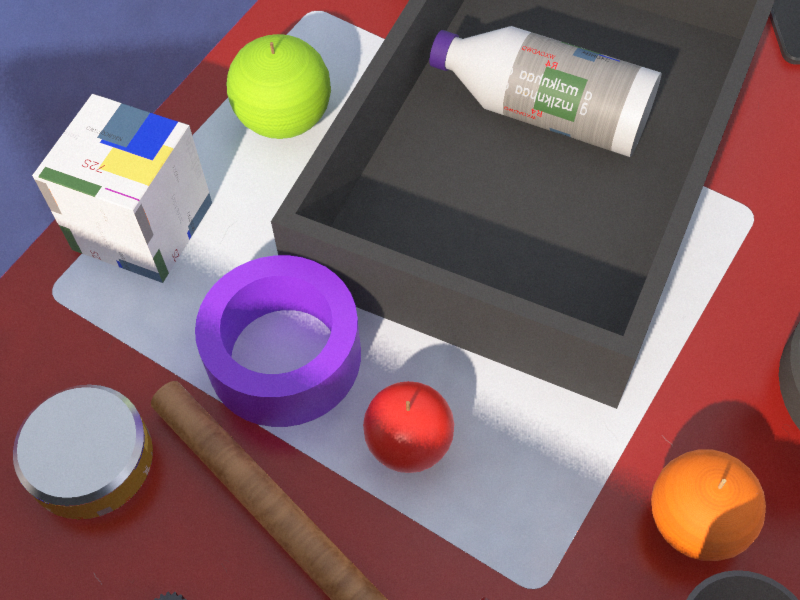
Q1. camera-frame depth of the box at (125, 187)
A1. Estimated at 70.8 cm.

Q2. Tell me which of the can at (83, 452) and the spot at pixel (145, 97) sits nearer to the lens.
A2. The can at (83, 452) is nearer the lens.

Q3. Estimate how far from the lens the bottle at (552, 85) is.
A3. That's 79.0 cm.

